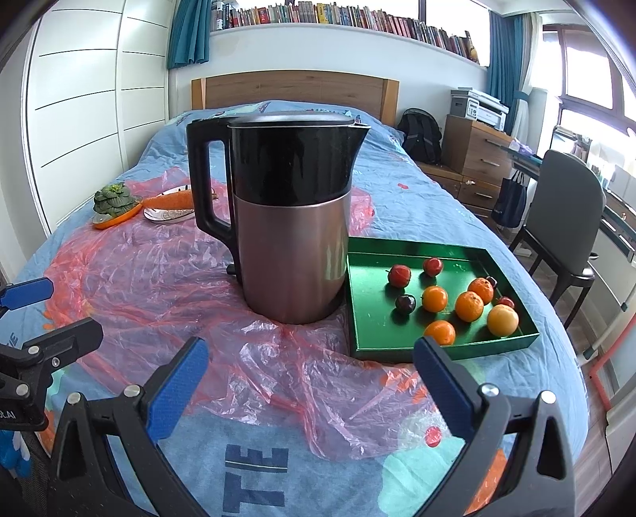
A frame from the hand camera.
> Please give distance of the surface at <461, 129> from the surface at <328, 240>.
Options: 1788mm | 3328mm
1788mm
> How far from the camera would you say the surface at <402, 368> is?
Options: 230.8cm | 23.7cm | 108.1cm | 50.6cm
23.7cm
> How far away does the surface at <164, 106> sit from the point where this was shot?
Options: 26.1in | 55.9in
55.9in
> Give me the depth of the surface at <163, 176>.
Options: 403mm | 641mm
641mm
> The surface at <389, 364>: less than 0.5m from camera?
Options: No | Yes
Yes
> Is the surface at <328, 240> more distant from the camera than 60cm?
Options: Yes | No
No
